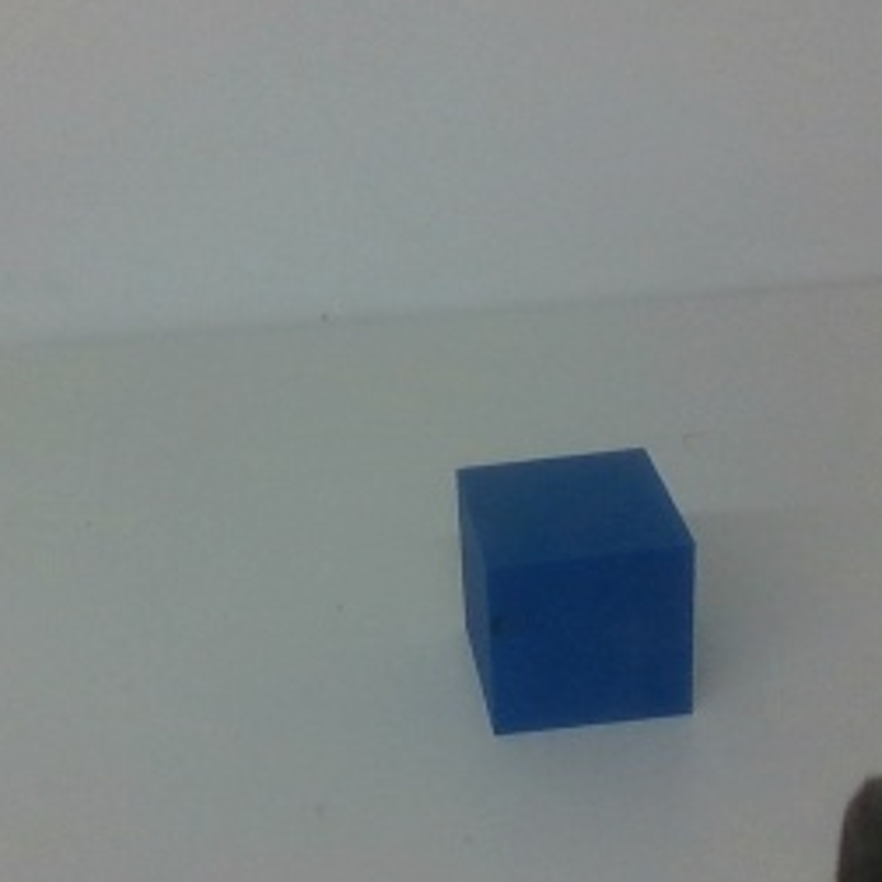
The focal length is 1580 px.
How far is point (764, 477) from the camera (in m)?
0.502
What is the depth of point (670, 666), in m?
0.391
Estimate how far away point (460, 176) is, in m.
0.614
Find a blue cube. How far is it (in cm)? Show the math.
Location: (572, 526)
Endpoints: (567, 460), (596, 721)
Size in pixels = √((596 - 567)² + (721 - 460)²) = 263 px
Actual size ≈ 6.7 cm
Distance = focal length · actual size / size in pixels = 1580 · 6.7 / 263 = 40.3 cm
